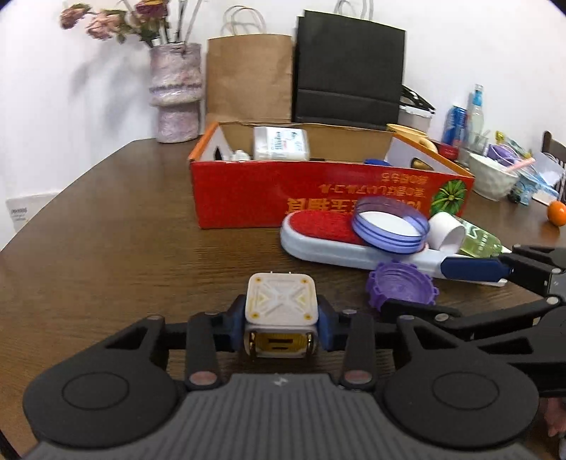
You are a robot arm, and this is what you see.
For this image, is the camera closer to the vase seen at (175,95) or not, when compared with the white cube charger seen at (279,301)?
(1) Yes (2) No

2

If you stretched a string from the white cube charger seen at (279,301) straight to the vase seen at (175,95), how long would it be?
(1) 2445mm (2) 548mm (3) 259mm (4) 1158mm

2

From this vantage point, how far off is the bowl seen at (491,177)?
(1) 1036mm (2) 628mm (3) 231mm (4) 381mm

4

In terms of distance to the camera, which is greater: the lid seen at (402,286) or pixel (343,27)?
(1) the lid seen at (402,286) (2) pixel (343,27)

2

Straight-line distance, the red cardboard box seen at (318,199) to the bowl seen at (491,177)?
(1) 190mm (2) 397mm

2

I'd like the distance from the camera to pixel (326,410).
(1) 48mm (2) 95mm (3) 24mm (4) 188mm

1

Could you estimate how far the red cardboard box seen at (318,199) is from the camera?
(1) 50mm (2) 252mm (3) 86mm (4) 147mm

2

